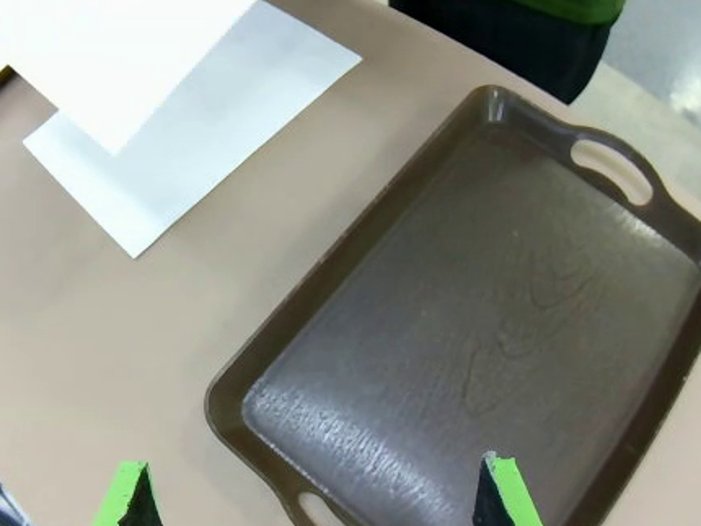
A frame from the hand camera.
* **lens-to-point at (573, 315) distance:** 43.0 cm
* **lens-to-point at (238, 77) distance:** 58.2 cm
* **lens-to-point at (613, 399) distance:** 40.1 cm
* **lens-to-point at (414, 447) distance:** 41.2 cm
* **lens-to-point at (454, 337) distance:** 44.1 cm
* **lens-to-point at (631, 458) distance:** 38.3 cm
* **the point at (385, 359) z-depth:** 44.6 cm
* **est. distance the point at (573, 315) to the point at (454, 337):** 9.4 cm
